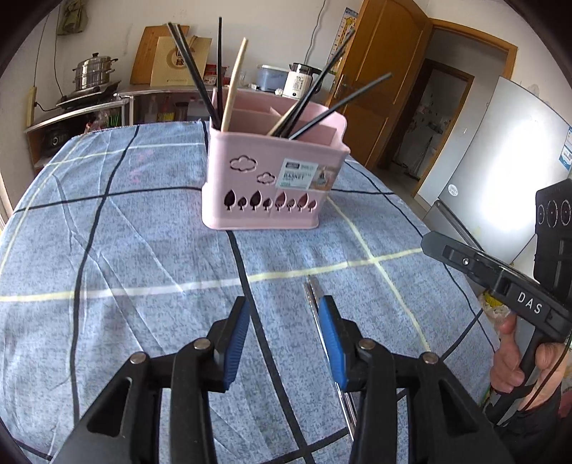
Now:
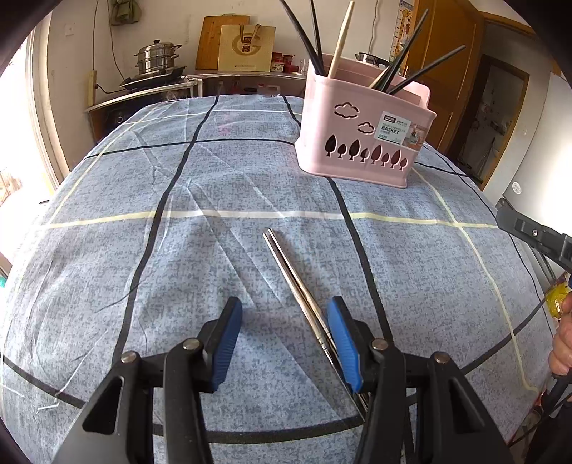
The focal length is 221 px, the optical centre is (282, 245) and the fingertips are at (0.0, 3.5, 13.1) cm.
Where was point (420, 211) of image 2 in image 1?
[330, 254]
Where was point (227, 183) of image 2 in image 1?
[131, 256]
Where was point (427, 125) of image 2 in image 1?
[338, 164]
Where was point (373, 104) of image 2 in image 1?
[273, 153]
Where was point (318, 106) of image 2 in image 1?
[213, 161]
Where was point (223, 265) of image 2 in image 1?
[134, 347]
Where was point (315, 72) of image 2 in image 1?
[211, 125]
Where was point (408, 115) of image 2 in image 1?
[315, 158]
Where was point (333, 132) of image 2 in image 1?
[230, 187]
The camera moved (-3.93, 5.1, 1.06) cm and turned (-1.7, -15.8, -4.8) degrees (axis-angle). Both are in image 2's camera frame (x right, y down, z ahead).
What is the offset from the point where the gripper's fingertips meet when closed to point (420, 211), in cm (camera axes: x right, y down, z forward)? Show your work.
Match in image 1: (330, 254)
Lens distortion: too large to triangulate
Depth by eye ≈ 21.8 cm
Right of the camera ≈ 16.1 cm
Down from the camera ≈ -4.0 cm
Offset = (right, down, depth) − fingertips = (16.1, -4.0, 21.8) − (0.0, 3.5, 13.1) = (16.1, -7.5, 8.7) cm
Between the fingers? no
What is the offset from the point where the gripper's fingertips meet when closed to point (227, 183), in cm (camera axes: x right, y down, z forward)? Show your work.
Match in image 1: (131, 256)
Lens distortion: large, but it mostly cancels out here
Corrected for the turn = (131, 256) rotated by (1.7, 15.8, 4.8) degrees = (208, 240)
Disparity in y = 240 − 183 = 57 px
Pixels from centre = 240 − 245 = -5 px
Depth = (focal length × move down − pixels from centre × move ahead) ÷ disparity = (221 × 5.1 − (-5) × 1.06) ÷ 57 = (1127.1 − (-5.3)) ÷ 57 = 1132.4 ÷ 57 = 19.9 cm
Right of the camera ≈ -5.2 cm
Down from the camera ≈ -5.9 cm
Offset = (right, down, depth) − fingertips = (-5.2, -5.9, 19.9) − (0.0, 3.5, 13.1) = (-5.2, -9.4, 6.8) cm
Between the fingers? no
